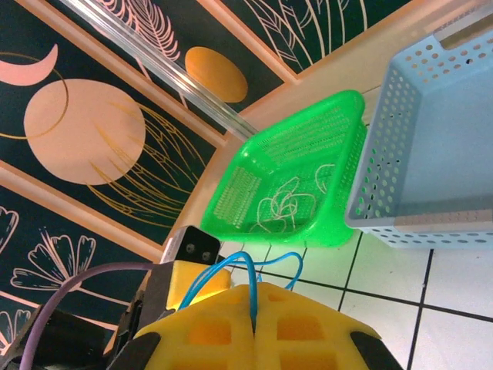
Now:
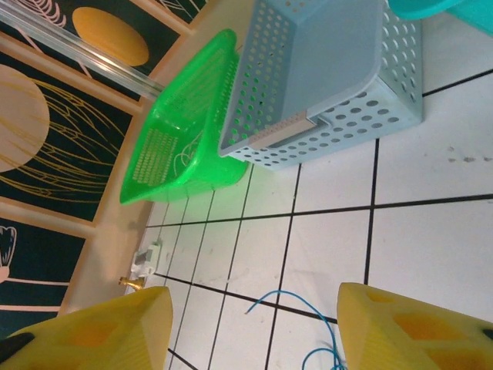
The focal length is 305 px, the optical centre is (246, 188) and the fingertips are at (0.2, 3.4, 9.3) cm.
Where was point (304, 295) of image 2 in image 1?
out of view
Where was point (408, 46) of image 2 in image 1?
out of view
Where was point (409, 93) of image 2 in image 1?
out of view
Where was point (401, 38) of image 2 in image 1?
out of view
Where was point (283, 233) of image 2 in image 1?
[408, 324]
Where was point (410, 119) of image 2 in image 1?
out of view
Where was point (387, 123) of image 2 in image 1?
out of view
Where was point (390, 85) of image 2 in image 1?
out of view
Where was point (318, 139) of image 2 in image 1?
[478, 236]
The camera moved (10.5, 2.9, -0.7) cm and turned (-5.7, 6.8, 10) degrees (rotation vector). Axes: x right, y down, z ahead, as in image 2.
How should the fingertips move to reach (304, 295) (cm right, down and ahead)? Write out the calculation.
In image 1: out of view, so can't triangulate
Estimated depth ≈ 29.3 cm
Right of the camera = (x − centre x) × depth ÷ focal length = (304 − 246) × 29.3 ÷ 305 = 5.6 cm
Down from the camera = (y − centre y) × depth ÷ focal length = (295 − 188) × 29.3 ÷ 305 = 10.3 cm
From the fingertips = (right, down, depth) − fingertips = (5.6, 10.3, 29.3) − (0.2, 3.4, 9.3) = (5.4, 6.9, 20.0) cm
If I closed now, would that point be between the fingertips? no
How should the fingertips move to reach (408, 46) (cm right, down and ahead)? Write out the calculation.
In image 1: out of view, so can't triangulate
Estimated depth ≈ 25.5 cm
Right of the camera ≈ 13.7 cm
Down from the camera ≈ -12.0 cm
From the fingertips = (right, down, depth) − fingertips = (13.7, -12.0, 25.5) − (0.2, 3.4, 9.3) = (13.5, -15.4, 16.2) cm
If I closed now, would that point be between the fingertips? no
